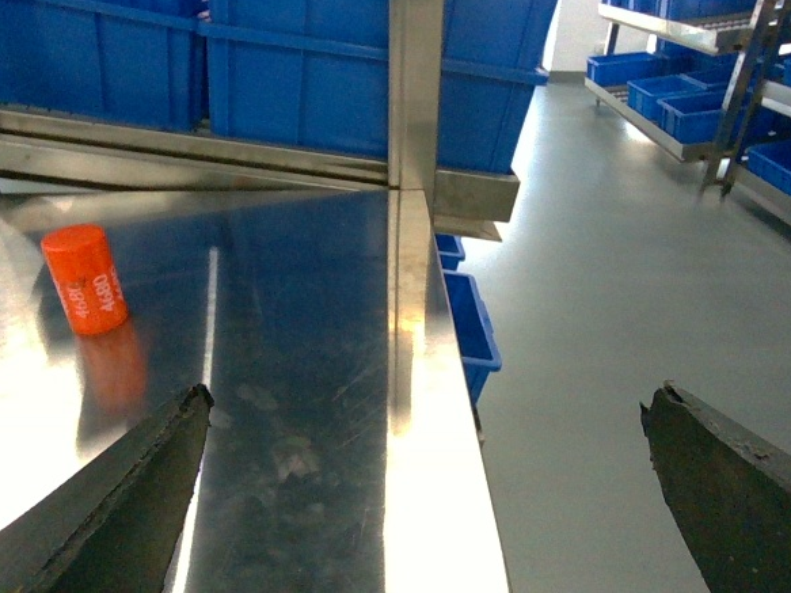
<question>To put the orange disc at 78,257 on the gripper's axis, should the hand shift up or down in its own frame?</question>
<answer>Down</answer>
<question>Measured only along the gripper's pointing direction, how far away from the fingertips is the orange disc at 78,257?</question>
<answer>11.8 in</answer>
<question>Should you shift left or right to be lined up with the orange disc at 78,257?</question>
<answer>Left</answer>
